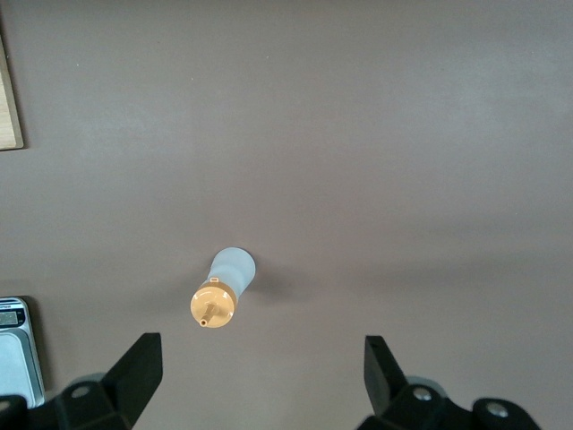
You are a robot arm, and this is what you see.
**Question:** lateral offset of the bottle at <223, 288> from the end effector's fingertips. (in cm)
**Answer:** Left by 6.5 cm.

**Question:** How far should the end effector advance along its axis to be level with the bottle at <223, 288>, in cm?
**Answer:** 24.6 cm.

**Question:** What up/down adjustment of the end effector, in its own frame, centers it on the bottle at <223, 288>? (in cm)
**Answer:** Down by 5.6 cm.

